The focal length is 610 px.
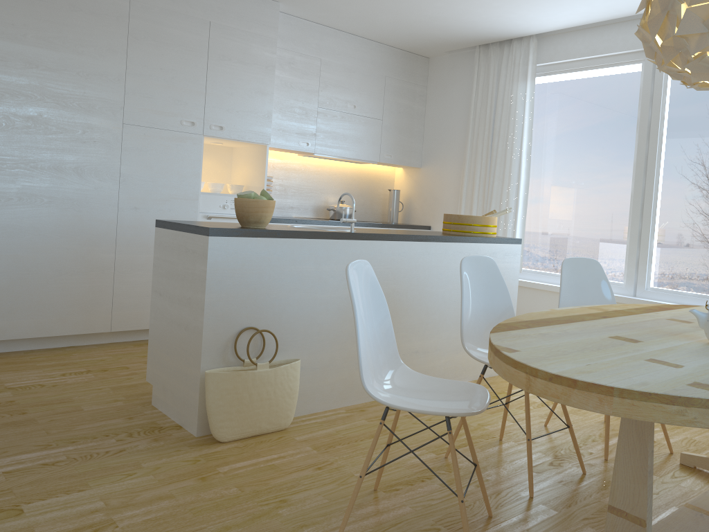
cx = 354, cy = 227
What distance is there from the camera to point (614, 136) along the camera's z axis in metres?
4.97

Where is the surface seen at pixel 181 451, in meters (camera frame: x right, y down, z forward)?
(-0.74, 0.95, 2.60)

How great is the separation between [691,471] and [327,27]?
14.4 ft

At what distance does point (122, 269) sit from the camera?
4.30m

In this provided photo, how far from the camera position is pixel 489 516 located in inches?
87.7

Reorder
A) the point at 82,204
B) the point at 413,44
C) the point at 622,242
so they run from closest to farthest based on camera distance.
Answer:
the point at 82,204
the point at 622,242
the point at 413,44

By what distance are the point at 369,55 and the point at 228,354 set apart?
385cm

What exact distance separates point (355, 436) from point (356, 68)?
3817mm

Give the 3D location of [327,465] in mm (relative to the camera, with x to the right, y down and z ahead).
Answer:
(-114, 997, 2563)

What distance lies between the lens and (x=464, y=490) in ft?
7.94

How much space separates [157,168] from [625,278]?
3.68 metres

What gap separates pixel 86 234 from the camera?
4.13 meters

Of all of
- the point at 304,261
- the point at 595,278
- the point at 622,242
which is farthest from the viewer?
the point at 622,242

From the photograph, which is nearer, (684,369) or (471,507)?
(684,369)

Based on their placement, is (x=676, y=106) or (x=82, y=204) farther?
(x=676, y=106)

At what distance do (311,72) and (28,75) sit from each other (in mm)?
2362

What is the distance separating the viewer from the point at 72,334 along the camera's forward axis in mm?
4114

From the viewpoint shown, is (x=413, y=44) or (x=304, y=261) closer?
(x=304, y=261)

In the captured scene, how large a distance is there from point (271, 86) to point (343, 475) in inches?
132

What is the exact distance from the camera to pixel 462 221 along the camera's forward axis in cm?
417

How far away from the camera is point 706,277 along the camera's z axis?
14.5 feet

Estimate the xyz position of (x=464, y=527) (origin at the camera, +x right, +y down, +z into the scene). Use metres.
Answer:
(0.34, 0.92, 1.88)

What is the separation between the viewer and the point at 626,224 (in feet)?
16.0
